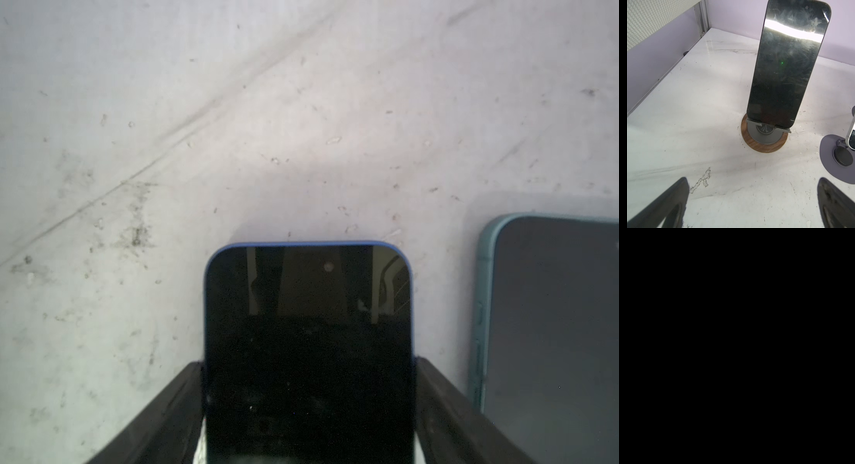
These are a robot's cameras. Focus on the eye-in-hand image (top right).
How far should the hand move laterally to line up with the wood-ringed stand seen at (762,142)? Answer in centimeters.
Estimate: 1.8 cm right.
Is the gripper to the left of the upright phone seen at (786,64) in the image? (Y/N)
Y
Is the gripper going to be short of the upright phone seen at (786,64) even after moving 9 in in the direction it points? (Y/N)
N
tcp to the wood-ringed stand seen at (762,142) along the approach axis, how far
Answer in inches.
4.9 in forward.
